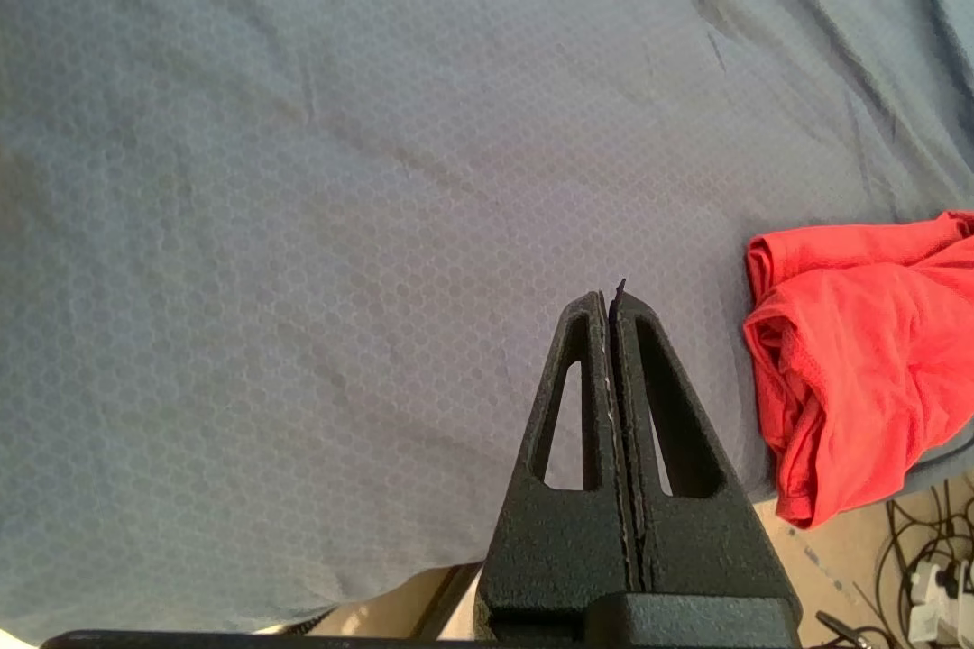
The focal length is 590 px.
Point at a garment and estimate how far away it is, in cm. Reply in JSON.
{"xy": [887, 351], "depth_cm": 36.8}
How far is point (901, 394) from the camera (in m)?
0.371
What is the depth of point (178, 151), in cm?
22.2
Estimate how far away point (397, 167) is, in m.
0.263
